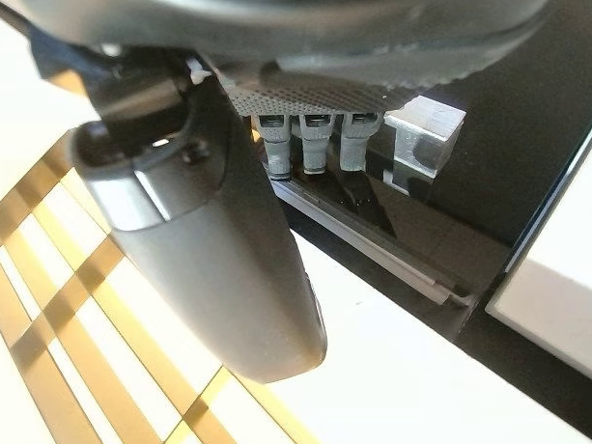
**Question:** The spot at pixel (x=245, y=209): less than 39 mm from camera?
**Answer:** no

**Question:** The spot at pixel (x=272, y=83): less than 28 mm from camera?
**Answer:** no

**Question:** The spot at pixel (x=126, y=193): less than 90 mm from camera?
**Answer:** yes

